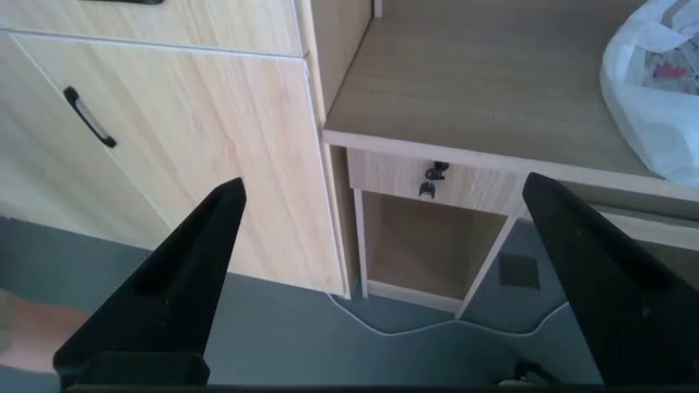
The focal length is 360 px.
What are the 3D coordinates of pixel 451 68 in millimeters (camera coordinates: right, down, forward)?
(165, -219, 587)

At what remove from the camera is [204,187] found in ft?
2.32

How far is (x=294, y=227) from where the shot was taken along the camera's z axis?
750 millimetres

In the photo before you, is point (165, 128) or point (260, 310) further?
point (260, 310)

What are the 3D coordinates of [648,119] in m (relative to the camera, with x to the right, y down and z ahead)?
(0.351, -0.099, 0.426)

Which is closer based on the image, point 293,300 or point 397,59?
point 397,59

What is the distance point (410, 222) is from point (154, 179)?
68.4 cm

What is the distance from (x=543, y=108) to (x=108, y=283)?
50.79 inches

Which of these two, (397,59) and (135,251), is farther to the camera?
(135,251)

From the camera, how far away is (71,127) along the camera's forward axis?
66.4 cm

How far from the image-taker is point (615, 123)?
497mm

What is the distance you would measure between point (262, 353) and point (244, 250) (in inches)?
12.66

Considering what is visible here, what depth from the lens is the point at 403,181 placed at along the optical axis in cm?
57.3

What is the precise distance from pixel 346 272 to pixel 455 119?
0.50 metres

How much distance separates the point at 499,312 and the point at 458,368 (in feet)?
0.68

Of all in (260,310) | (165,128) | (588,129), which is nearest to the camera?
(588,129)

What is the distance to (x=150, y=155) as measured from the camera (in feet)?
2.19

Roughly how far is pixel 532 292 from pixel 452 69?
0.78 metres

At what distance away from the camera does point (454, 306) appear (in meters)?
0.99

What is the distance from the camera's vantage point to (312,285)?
0.98 m

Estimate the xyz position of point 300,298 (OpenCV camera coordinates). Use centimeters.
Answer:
(-14.8, 28.9, 110.1)

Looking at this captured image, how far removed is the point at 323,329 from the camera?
3.422 feet

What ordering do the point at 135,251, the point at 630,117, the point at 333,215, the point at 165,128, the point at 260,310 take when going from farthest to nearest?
the point at 135,251 > the point at 260,310 > the point at 333,215 > the point at 165,128 > the point at 630,117
